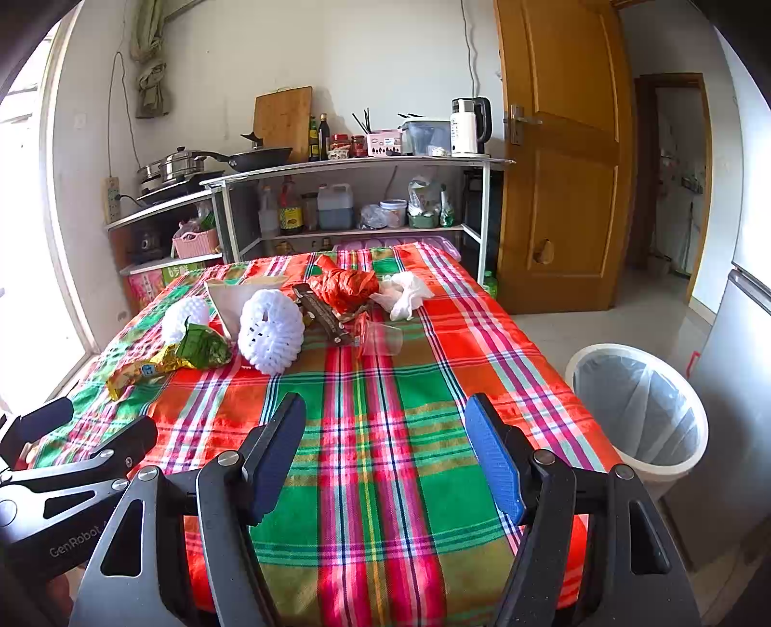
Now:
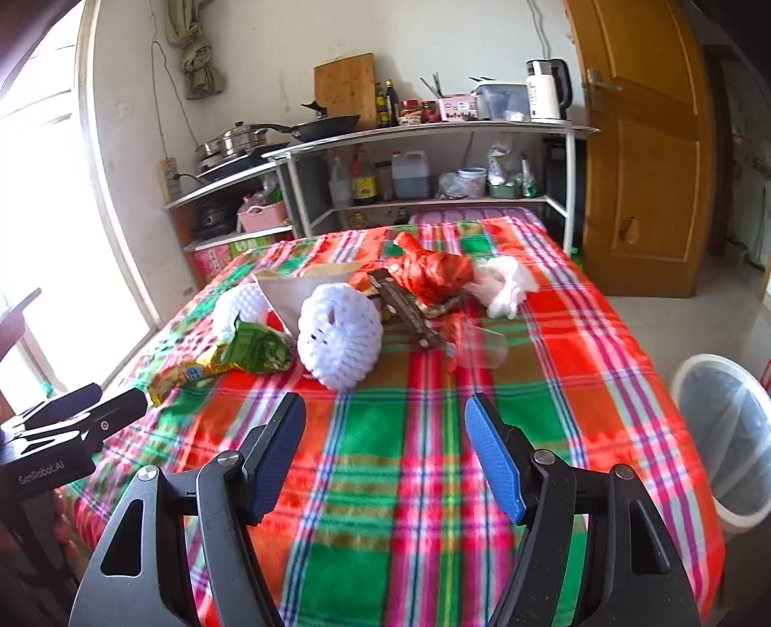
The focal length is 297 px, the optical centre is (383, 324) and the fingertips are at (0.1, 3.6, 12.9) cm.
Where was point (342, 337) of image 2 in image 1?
[273, 332]
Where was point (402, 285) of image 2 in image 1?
[320, 297]
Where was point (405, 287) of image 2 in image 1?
[322, 298]
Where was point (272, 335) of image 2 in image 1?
[215, 336]
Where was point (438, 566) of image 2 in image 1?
[358, 494]
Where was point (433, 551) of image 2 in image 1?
[352, 483]
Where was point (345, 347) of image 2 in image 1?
[276, 339]
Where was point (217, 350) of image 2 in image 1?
[168, 351]
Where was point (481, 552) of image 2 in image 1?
[392, 482]
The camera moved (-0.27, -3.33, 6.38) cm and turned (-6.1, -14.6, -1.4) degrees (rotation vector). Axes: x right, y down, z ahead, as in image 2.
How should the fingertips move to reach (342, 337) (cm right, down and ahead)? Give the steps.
In image 1: (273, 332)
Lens distortion: small
Without the rotation = (273, 332) rotated by (6.1, 14.6, 1.4) degrees = (353, 299)
Shift in y = 299 − 337 = -38 px
Pixels from centre = 299 − 324 = -25 px
Depth = (focal length × move down − pixels from centre × move ahead) ÷ shift = (297 × (-3.33) − (-25) × 6.38) ÷ (-38) = (-989.01 − (-159.5)) ÷ (-38) = -829.51 ÷ (-38) = 21.8 cm
Right of the camera = (x − centre x) × depth ÷ focal length = (342 − 383) × 21.8 ÷ 297 = -3.0 cm
Down from the camera = (y − centre y) × depth ÷ focal length = (337 − 324) × 21.8 ÷ 297 = 1.0 cm
Offset = (right, down, depth) − fingertips = (-3.0, 1.0, 21.8) − (0.1, 3.6, 12.9) = (-3.1, -2.6, 8.9) cm
Would closing now pinch that exact spot? no
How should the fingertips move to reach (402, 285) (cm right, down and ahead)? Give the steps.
In image 1: (320, 297)
Lens distortion: small
Without the rotation = (320, 297) rotated by (6.1, 14.6, 1.4) degrees = (397, 265)
Shift in y = 265 − 285 = -20 px
Pixels from centre = 265 − 324 = -59 px
Depth = (focal length × move down − pixels from centre × move ahead) ÷ shift = (297 × (-3.33) − (-59) × 6.38) ÷ (-20) = (-989.01 − (-376.42)) ÷ (-20) = -612.59 ÷ (-20) = 30.6 cm
Right of the camera = (x − centre x) × depth ÷ focal length = (402 − 383) × 30.6 ÷ 297 = 2.0 cm
Down from the camera = (y − centre y) × depth ÷ focal length = (285 − 324) × 30.6 ÷ 297 = -4.0 cm
Offset = (right, down, depth) − fingertips = (2.0, -4.0, 30.6) − (0.1, 3.6, 12.9) = (1.9, -7.6, 17.7) cm
Would closing now pinch that exact spot? no
